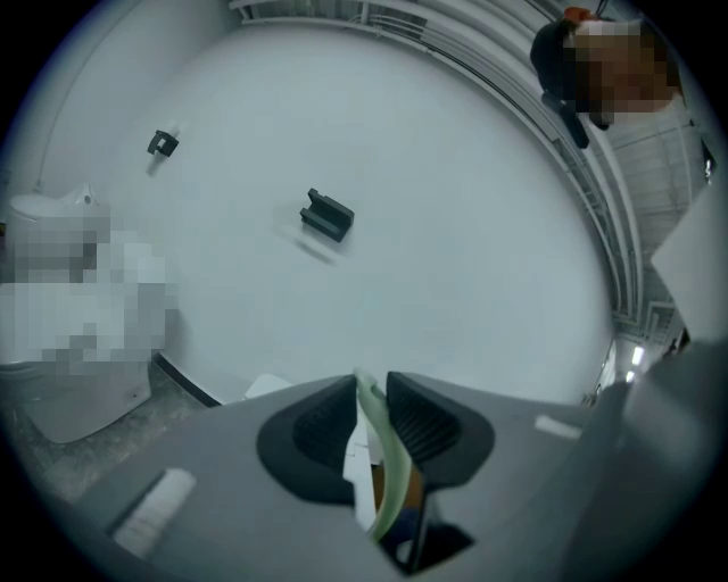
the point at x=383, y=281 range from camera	64.6 cm
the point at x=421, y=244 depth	65.1 cm
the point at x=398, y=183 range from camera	62.1 cm
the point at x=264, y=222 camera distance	57.5 cm
